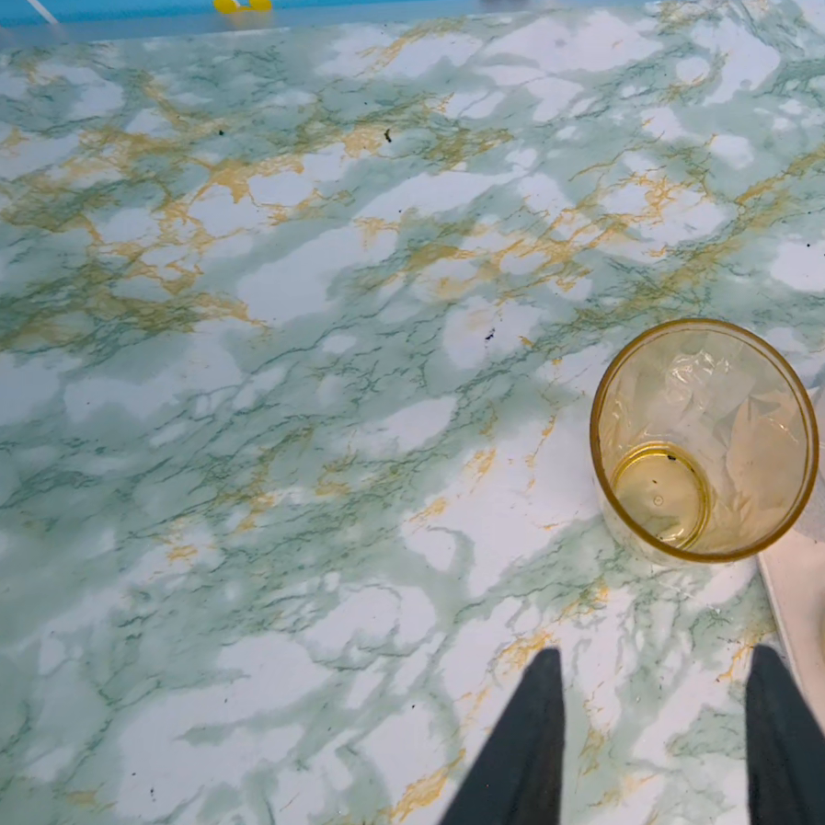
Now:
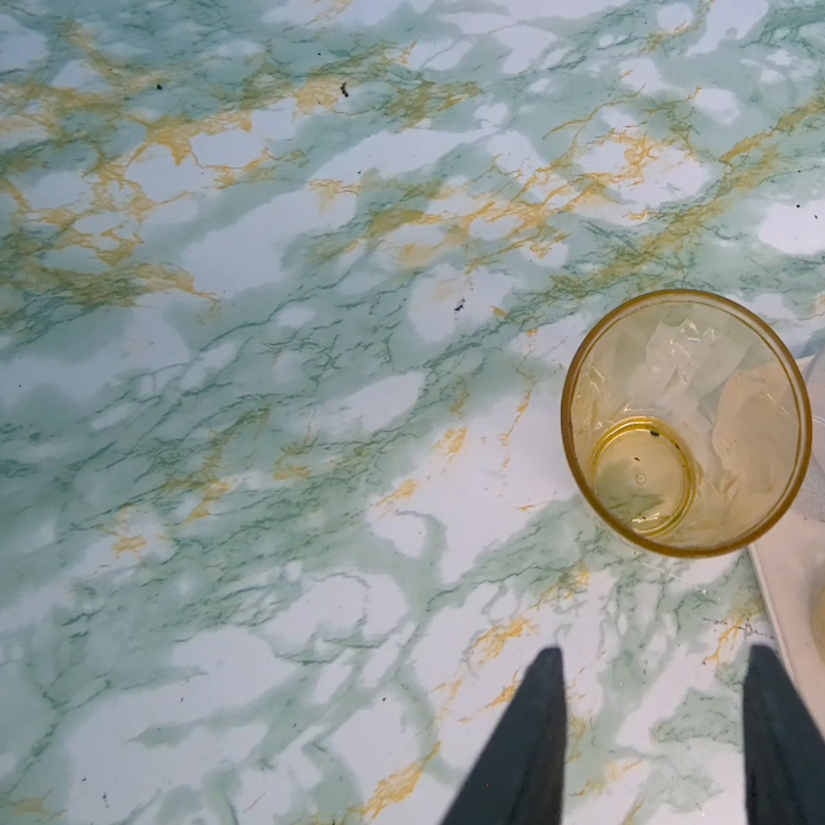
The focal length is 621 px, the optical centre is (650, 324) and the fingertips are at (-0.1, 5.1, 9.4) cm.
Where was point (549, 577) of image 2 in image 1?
[570, 593]
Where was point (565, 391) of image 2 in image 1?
[593, 411]
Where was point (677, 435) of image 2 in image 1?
[692, 460]
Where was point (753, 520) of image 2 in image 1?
[764, 530]
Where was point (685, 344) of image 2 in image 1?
[700, 373]
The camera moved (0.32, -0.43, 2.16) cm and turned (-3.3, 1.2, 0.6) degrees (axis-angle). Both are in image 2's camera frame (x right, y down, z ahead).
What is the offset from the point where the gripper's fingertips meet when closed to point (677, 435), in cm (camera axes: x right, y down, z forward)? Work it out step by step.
Match in image 1: (692, 460)
Lens distortion: small, but non-square pixels can throw off triangulation
Estimated depth ≈ 33.0 cm
Right of the camera ≈ 1.4 cm
Down from the camera ≈ 5.5 cm
Offset = (right, down, depth) - fingertips = (1.4, 5.5, 33.0) - (-0.1, 5.1, 9.4) = (1.5, 0.4, 23.6) cm
If I closed now, would that point be between the fingertips? no
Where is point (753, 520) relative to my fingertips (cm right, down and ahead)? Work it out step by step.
Match in image 1: (764, 530)
Lens distortion: small
With the camera's turn undone = (764, 530) rotated by (3.3, -1.2, -0.6) degrees = (751, 489)
Shift in y = 489 - 520 = -31 px
Pixels from centre = 489 - 324 = 165 px
Depth = (focal length · move down - pixels from centre · move ahead) / shift = (621 · (-0.43) - 165 · 2.16) / (-31) = (-267.03 - 356.4) / (-31) = -623.43 / (-31) = 20.1 cm
Right of the camera ≈ 3.3 cm
Down from the camera ≈ 6.0 cm
Offset = (right, down, depth) - fingertips = (3.3, 6.0, 20.1) - (-0.1, 5.1, 9.4) = (3.4, 0.9, 10.7) cm
If I closed now, would that point be between the fingertips? no
